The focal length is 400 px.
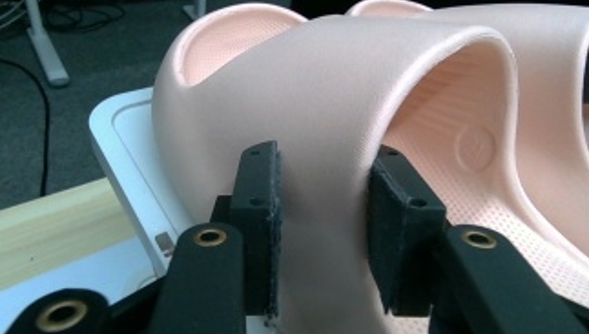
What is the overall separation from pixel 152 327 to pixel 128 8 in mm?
2248

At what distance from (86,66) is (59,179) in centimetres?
61.4

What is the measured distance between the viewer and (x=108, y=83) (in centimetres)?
152.1

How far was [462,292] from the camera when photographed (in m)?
0.064

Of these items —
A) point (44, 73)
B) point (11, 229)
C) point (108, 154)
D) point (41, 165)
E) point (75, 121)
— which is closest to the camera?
point (108, 154)

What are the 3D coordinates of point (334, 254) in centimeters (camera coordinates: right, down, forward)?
(1.0, 2.1, 9.8)

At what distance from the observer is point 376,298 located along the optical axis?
94 millimetres

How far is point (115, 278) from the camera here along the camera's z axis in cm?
29.9

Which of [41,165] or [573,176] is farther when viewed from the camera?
[41,165]

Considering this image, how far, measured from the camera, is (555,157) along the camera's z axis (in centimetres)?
17.5

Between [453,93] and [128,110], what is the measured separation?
0.145 m

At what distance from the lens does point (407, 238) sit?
7.6 cm

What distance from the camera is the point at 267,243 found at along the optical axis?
3.06 inches

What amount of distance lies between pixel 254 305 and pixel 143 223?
0.073 metres

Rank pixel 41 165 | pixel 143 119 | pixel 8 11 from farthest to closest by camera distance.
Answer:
pixel 8 11 > pixel 41 165 > pixel 143 119

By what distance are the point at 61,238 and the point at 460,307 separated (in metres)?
0.351

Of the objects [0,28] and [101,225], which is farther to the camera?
[0,28]

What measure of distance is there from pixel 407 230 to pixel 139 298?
0.160 feet

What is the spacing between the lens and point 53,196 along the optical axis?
36.3 cm

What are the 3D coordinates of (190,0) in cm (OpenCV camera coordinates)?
(-58.3, -93.0, 215.7)

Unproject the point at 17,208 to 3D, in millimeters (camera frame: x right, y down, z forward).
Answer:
(-246, 37, 345)

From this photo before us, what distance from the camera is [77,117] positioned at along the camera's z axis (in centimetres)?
135.8
